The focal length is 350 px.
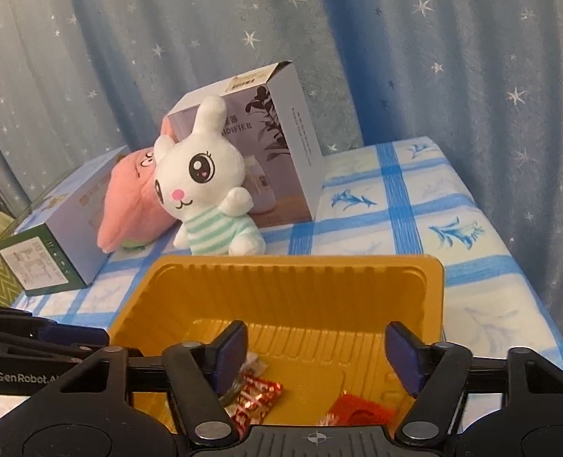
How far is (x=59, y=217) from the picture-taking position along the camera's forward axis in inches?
18.23

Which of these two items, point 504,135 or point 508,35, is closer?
point 508,35

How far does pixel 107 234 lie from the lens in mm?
454

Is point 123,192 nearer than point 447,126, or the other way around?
point 123,192

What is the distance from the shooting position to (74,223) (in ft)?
1.612

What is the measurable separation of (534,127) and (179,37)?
65.8cm

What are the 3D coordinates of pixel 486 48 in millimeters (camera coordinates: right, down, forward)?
(284, -263, 398)

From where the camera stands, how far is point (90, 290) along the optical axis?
0.488 meters

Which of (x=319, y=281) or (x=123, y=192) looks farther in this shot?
(x=123, y=192)

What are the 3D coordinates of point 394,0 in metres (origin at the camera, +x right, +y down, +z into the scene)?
(0.160, -0.348, 0.437)

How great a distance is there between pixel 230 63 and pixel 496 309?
516 mm

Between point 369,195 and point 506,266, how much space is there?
0.210m

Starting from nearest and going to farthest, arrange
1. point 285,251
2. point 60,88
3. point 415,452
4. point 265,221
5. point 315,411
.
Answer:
1. point 415,452
2. point 315,411
3. point 285,251
4. point 265,221
5. point 60,88

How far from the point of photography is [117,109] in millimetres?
754

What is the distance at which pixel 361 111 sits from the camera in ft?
1.871

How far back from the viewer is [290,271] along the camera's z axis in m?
0.280

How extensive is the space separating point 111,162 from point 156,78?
0.197 m

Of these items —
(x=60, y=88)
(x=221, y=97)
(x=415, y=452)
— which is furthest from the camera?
(x=60, y=88)

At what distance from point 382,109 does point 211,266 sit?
1.367 feet

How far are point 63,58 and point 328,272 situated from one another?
2.663 ft

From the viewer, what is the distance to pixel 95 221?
0.538 metres

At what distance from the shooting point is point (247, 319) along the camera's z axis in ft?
1.073

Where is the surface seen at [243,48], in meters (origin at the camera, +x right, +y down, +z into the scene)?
(-0.064, -0.283, 0.506)
